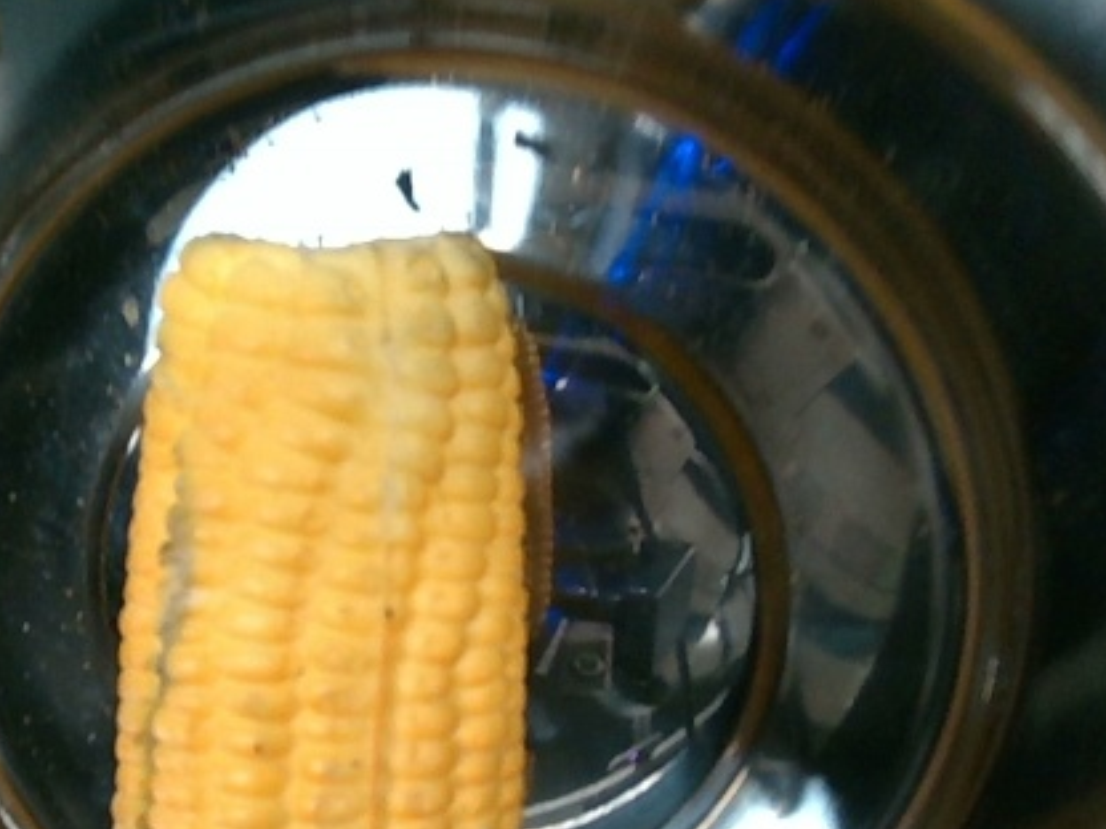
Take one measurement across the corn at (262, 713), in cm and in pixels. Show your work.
Physical span ≈ 4.9 cm
Endpoints: (119, 707), (526, 724)
Span in the image = √((526 - 119)² + (724 - 707)²) = 407 px
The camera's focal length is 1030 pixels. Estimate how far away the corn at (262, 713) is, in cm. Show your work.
Depth = focal length × physical span / span in the image = 1030 × 4.9 / 407 = 12.4 cm
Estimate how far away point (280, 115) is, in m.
0.186
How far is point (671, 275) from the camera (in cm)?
18.8
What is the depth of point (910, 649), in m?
0.190
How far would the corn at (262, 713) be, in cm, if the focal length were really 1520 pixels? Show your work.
Depth = focal length × physical span / span in the image = 1520 × 4.9 / 407 = 18.3 cm
